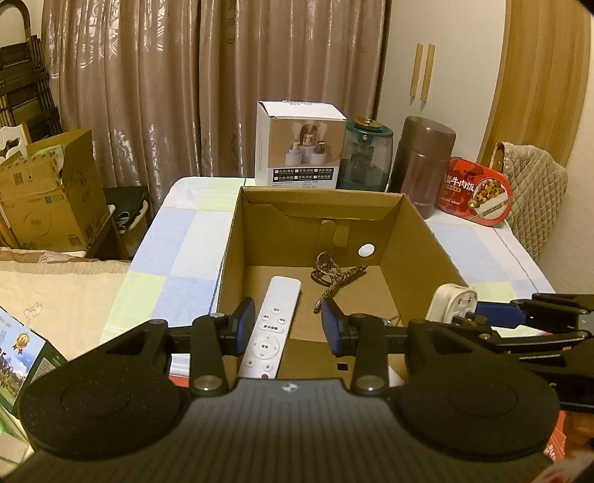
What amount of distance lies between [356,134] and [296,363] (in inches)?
14.97

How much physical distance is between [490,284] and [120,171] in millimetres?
1739

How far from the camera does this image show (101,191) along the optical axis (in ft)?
3.113

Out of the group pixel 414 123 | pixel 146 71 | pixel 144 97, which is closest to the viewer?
pixel 414 123

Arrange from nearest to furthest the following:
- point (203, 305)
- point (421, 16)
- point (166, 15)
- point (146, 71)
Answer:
point (203, 305) → point (421, 16) → point (166, 15) → point (146, 71)

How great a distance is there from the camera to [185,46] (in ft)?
3.350

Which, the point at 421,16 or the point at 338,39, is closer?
the point at 421,16

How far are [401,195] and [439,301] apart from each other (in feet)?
0.666

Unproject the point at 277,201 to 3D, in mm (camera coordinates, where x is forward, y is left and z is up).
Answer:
(334, 15, 41)

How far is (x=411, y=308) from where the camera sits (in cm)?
31.1

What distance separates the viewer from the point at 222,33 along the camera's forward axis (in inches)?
39.28

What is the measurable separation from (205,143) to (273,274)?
3.658ft

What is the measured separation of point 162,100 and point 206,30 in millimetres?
429

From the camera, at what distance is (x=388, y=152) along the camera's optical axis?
0.485m

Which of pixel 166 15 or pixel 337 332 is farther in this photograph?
pixel 166 15

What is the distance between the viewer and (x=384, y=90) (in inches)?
45.42

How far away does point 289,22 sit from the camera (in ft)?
3.285

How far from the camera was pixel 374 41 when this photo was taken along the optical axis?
1.063 metres

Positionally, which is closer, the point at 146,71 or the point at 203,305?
the point at 203,305

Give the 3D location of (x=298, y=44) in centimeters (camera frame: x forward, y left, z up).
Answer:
(106.9, -4.0, 89.2)

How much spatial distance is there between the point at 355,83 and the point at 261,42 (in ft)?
1.690

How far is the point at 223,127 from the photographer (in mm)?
1279

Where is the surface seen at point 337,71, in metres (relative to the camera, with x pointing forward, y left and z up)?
(1.157, -0.231, 0.794)
